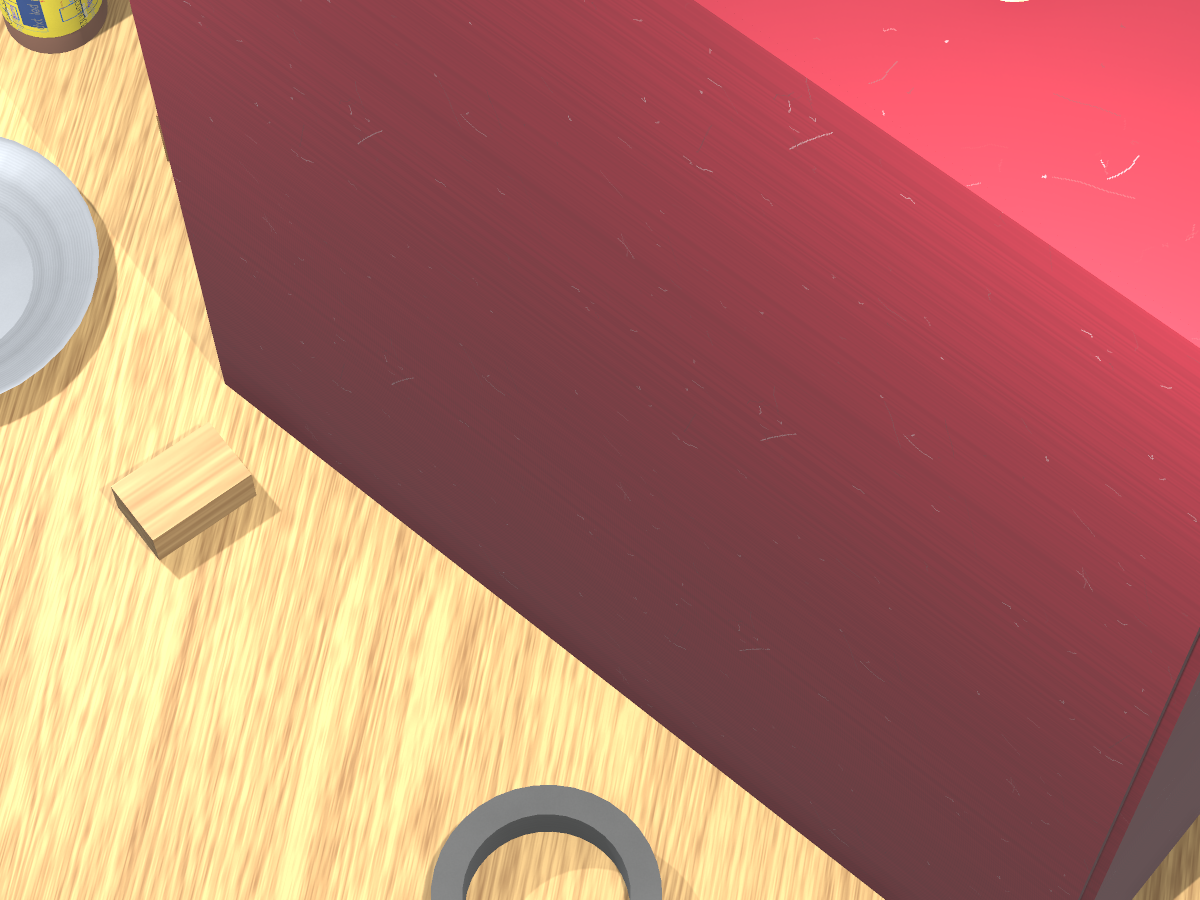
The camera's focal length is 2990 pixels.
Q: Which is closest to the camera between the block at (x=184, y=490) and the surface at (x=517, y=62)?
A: the surface at (x=517, y=62)
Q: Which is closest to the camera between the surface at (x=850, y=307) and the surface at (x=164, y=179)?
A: the surface at (x=850, y=307)
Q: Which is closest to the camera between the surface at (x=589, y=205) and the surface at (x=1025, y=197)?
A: the surface at (x=1025, y=197)
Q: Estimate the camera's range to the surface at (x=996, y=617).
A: 105.6 cm
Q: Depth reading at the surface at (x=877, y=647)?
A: 115.3 cm
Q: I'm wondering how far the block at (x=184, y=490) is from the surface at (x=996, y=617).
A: 51.3 cm
